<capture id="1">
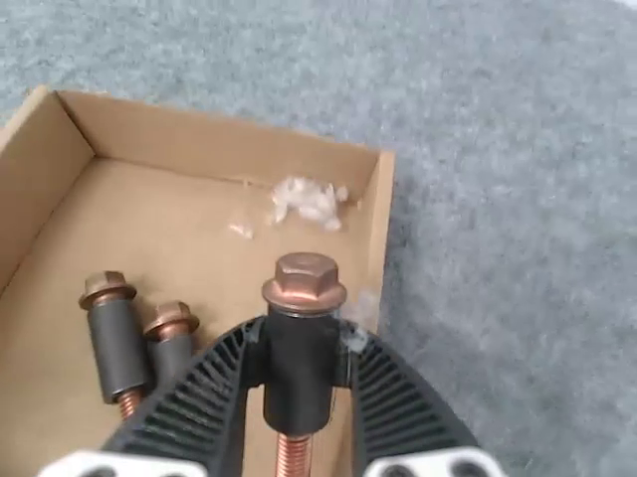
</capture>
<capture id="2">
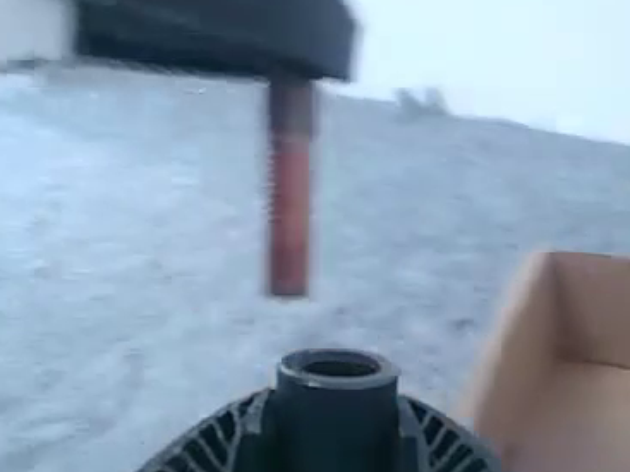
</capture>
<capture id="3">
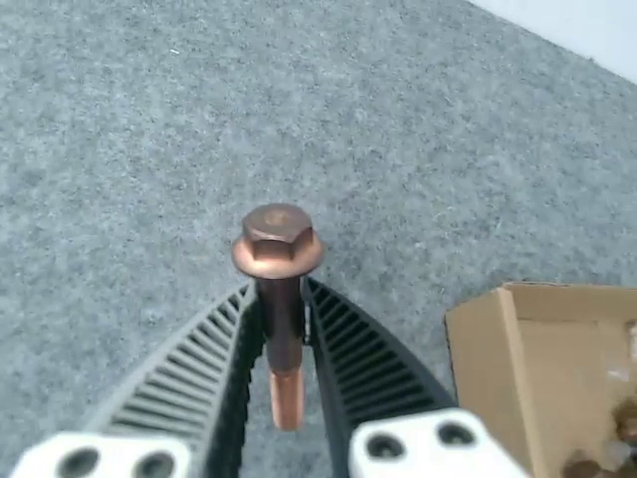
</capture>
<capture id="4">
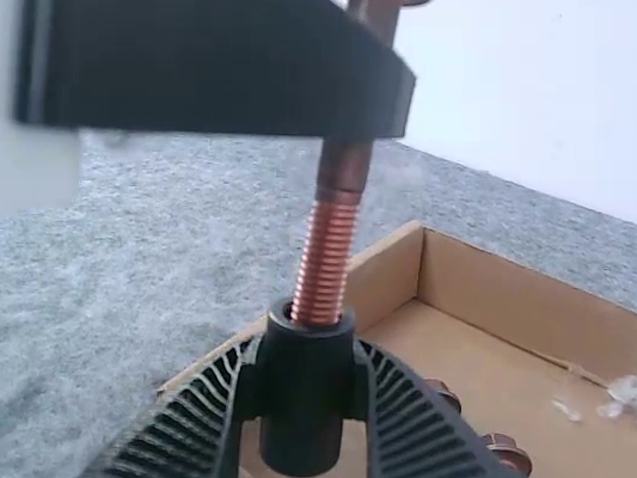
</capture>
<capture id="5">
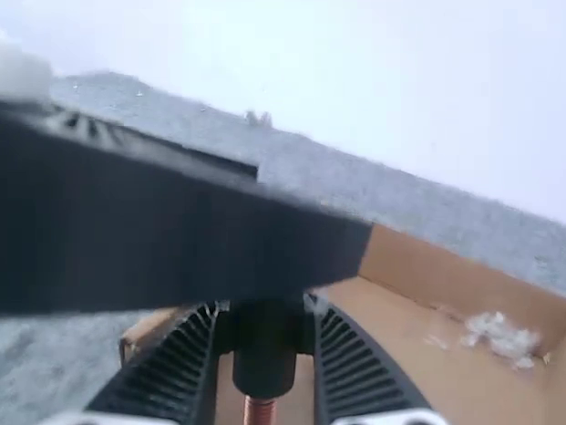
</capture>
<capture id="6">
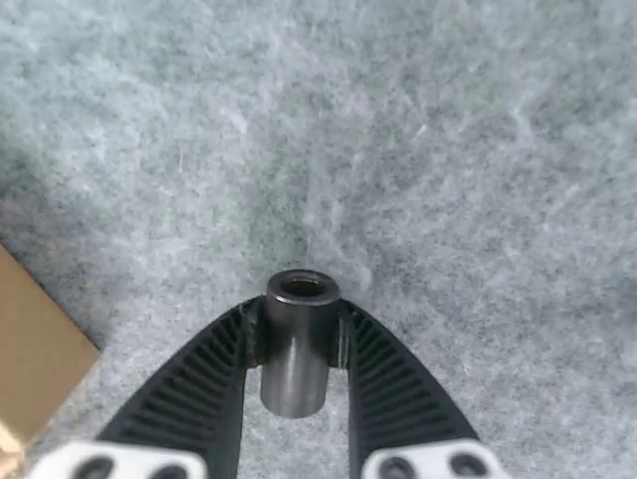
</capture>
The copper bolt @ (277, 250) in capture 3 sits 4.1 in from the camera.
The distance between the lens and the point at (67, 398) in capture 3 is 7.3 in.
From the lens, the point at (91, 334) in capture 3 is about 7.7 in away.
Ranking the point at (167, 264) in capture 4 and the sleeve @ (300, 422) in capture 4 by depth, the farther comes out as the point at (167, 264) in capture 4.
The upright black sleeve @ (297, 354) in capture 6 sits 4.4 in from the camera.
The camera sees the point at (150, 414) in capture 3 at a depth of 3.3 in.
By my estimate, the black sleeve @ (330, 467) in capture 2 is 4.5 in from the camera.
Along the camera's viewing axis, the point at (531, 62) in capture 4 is 14.5 in out.
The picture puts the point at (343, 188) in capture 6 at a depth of 4.7 in.
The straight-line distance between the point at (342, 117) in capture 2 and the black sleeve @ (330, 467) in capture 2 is 14.3 in.
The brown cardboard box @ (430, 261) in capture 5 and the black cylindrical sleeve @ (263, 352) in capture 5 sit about 5.7 in from each other.
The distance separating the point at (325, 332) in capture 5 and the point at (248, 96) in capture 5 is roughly 16.2 in.
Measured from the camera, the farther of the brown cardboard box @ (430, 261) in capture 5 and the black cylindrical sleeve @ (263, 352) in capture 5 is the brown cardboard box.
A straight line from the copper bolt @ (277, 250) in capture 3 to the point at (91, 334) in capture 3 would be 5.2 in long.
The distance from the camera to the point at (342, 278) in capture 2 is 11.8 in.
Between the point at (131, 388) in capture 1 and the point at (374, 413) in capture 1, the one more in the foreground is the point at (374, 413) in capture 1.
